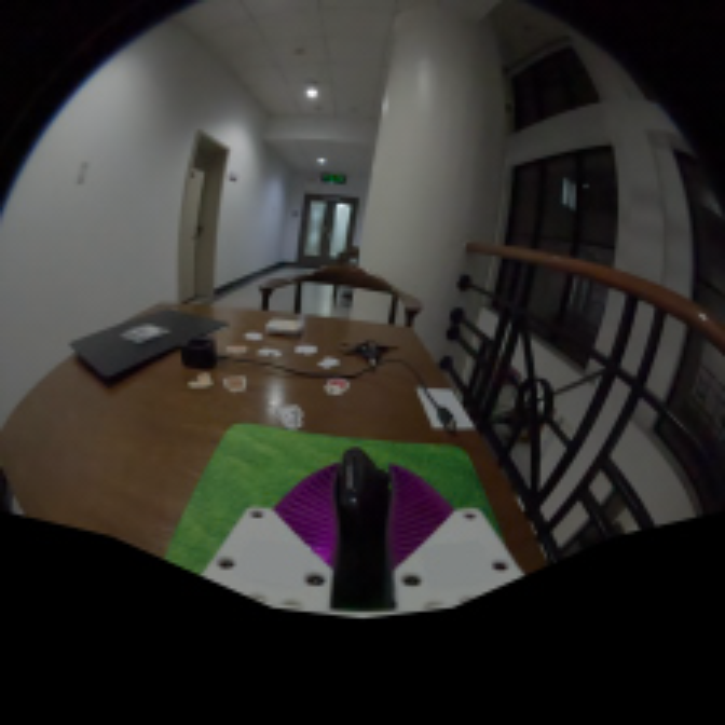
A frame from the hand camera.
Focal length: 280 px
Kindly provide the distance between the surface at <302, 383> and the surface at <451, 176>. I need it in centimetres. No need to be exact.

About 137 centimeters

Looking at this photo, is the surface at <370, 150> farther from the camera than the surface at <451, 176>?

Yes

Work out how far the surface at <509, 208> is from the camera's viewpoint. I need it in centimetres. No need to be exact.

About 416 centimeters

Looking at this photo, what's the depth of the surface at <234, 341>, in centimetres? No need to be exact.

About 48 centimeters

